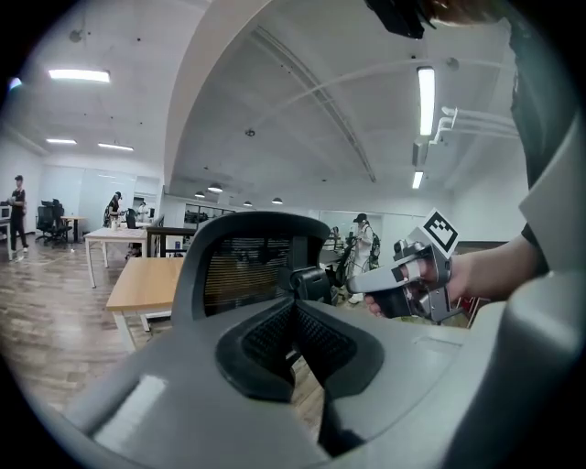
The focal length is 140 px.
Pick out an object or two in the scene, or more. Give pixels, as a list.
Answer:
- light wooden desk (147,279)

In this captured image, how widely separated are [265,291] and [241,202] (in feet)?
23.945

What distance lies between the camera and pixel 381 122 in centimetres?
207.2

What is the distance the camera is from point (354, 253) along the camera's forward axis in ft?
7.740

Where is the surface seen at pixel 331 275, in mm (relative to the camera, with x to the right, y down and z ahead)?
(674, 739, 2287)

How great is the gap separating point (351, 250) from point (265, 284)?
2333 mm

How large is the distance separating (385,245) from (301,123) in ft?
16.554

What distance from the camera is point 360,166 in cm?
421.6

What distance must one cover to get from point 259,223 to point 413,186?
16.691ft

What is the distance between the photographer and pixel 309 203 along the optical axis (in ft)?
20.605

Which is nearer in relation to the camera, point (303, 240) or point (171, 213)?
point (303, 240)

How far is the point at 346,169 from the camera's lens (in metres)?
4.619

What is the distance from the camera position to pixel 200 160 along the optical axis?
13.960 ft

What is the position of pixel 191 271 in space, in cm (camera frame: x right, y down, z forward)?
(-13.7, 5.3, 15.9)

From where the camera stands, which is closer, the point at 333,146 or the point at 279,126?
the point at 279,126

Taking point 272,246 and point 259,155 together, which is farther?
point 259,155

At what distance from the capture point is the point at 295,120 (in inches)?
101.40

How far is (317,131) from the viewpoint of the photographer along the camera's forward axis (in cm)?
288.2
